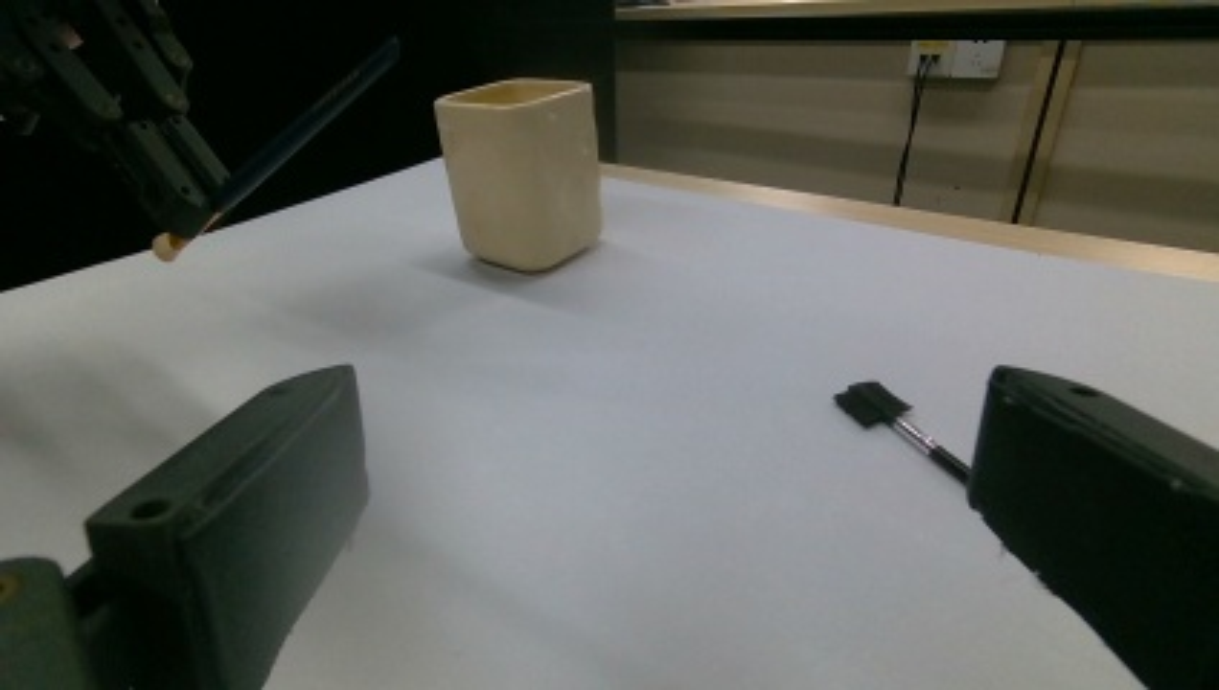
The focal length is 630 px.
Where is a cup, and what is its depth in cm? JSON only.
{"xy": [521, 173], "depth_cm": 38.0}
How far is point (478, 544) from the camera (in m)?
0.225
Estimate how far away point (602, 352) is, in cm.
33.1
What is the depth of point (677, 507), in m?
0.233
